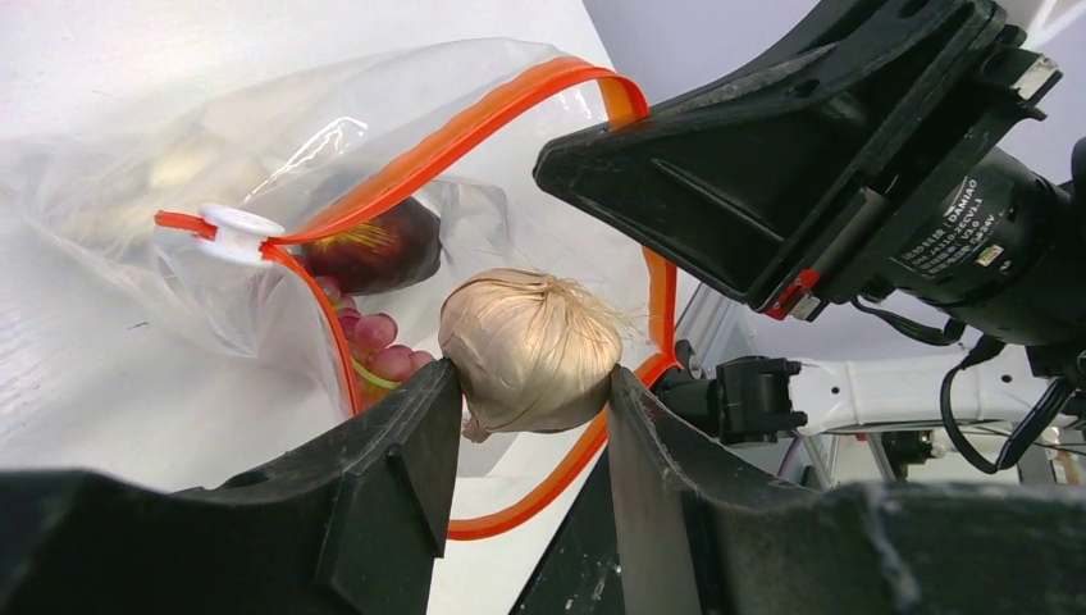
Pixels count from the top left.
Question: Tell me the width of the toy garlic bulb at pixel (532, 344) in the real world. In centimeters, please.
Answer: about 4.4 cm

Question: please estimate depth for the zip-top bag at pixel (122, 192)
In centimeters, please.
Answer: about 28.1 cm

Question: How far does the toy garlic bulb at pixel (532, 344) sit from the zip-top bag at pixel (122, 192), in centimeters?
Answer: about 27.0 cm

